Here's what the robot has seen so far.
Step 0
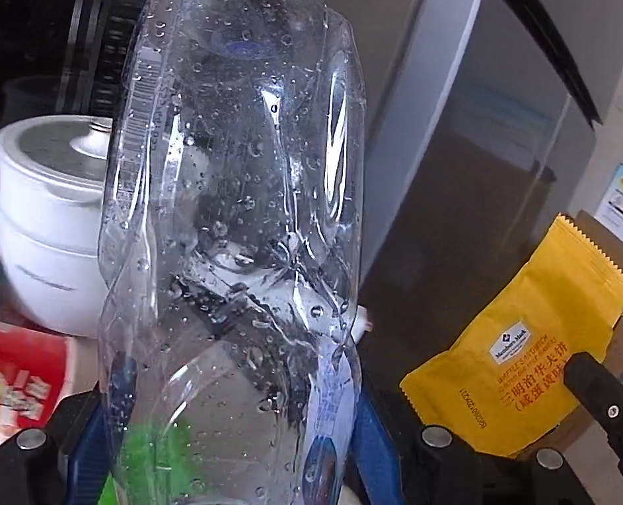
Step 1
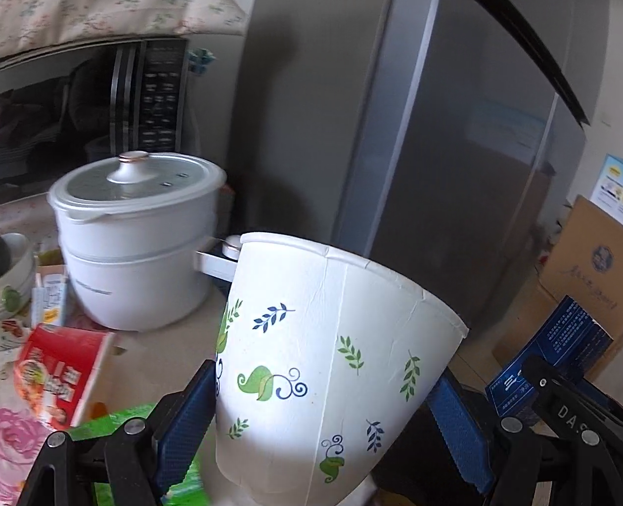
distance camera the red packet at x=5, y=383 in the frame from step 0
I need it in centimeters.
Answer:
21.7 centimetres
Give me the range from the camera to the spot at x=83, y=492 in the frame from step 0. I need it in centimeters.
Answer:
6.0 centimetres
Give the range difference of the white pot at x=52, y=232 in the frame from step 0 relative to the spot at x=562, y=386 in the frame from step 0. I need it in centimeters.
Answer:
13.0 centimetres
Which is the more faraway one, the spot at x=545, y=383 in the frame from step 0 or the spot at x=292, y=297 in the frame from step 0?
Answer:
The spot at x=545, y=383 in the frame from step 0
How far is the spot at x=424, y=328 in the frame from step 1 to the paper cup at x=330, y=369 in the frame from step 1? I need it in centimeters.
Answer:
2.9 centimetres
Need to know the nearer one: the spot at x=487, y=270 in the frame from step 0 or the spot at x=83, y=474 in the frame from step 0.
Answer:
The spot at x=83, y=474 in the frame from step 0
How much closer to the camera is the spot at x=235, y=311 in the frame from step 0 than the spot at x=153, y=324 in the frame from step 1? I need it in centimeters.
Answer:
26.0 centimetres
